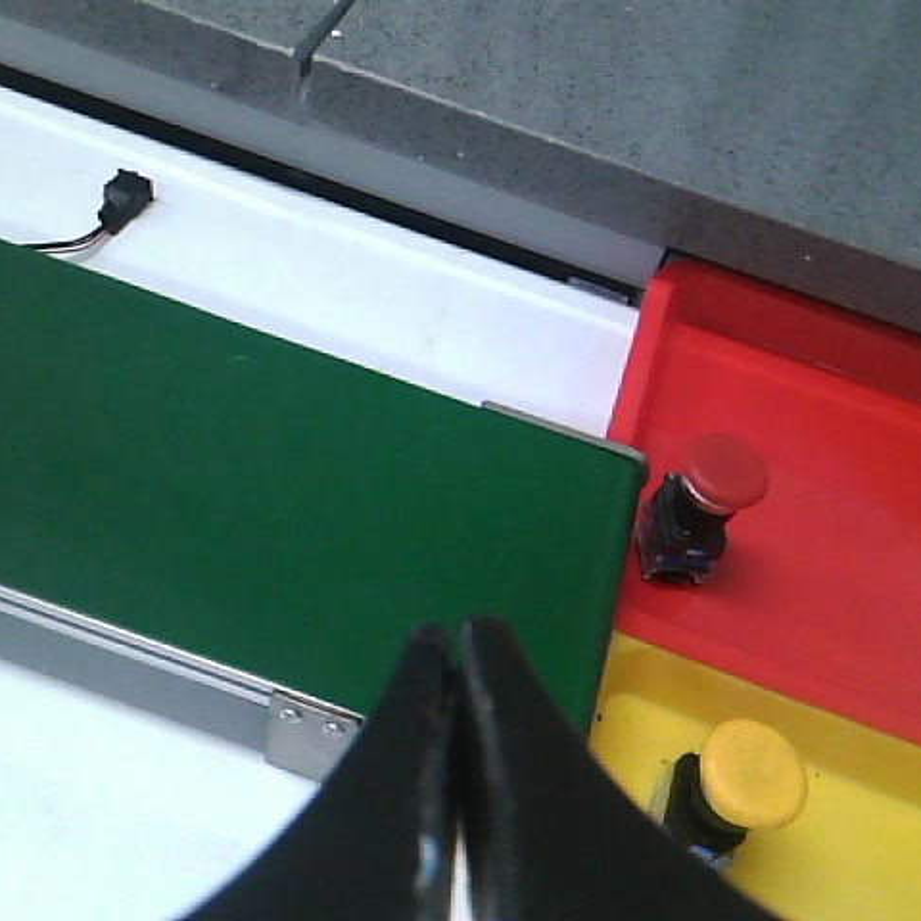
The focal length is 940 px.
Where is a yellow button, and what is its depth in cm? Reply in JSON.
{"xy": [753, 778], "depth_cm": 32.8}
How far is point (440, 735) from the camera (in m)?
0.088
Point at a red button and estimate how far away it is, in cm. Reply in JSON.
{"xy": [728, 471], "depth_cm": 40.5}
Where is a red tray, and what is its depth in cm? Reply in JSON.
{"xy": [889, 590], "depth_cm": 48.0}
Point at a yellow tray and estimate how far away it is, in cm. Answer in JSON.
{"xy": [906, 833], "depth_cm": 40.3}
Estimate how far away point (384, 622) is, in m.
0.348
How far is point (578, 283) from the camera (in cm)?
57.7
